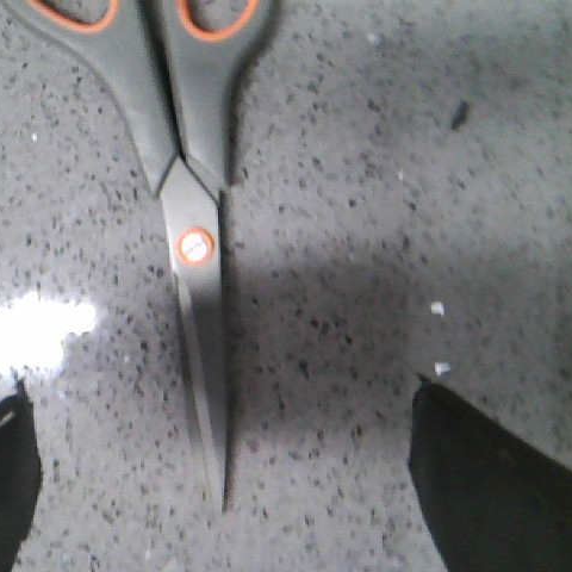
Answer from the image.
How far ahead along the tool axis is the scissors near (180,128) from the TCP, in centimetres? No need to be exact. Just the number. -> 7
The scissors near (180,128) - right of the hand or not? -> no
